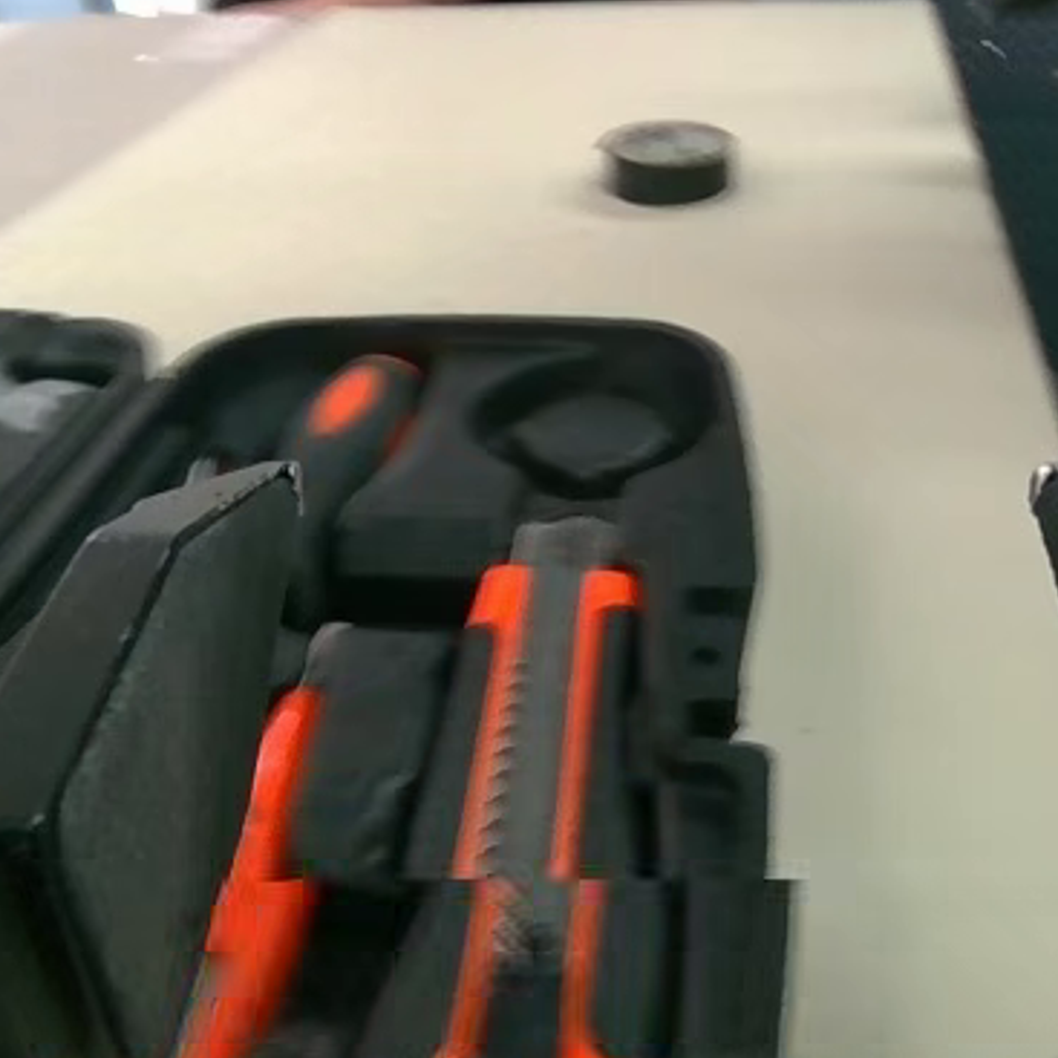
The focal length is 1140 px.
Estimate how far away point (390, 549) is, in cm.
22.2
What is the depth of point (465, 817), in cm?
16.0
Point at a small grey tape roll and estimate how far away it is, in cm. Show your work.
Position in the image: (658, 162)
Endpoints: (609, 164), (730, 164)
Span in the image = 730 - 609 = 121 px
Actual span ≈ 4.5 cm
Distance from the camera = focal length · actual span / span in the image = 1140 · 4.5 / 121 = 42.4 cm
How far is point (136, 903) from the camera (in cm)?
6.8
